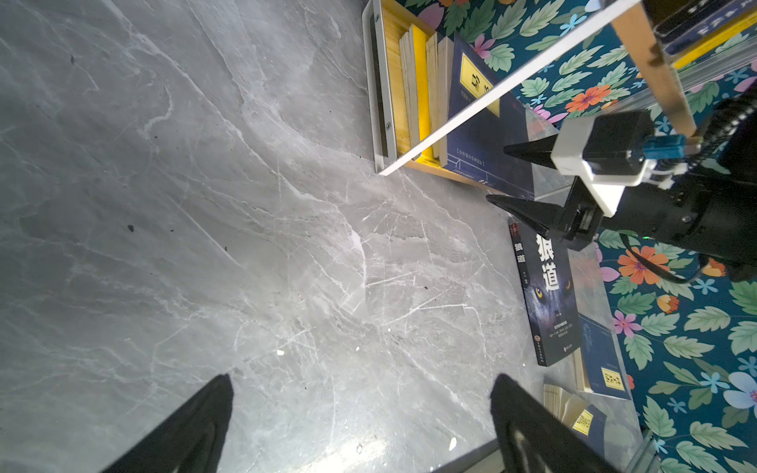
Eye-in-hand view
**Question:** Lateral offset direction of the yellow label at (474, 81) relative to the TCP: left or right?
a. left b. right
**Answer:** b. right

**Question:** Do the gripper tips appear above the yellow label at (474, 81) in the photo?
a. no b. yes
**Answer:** a. no

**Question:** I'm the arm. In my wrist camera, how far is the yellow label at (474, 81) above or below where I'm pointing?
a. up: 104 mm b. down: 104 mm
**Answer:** a. up: 104 mm

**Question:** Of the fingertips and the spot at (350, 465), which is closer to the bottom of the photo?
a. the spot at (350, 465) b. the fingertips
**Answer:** a. the spot at (350, 465)

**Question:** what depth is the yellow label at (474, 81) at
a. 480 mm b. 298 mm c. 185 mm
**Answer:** b. 298 mm

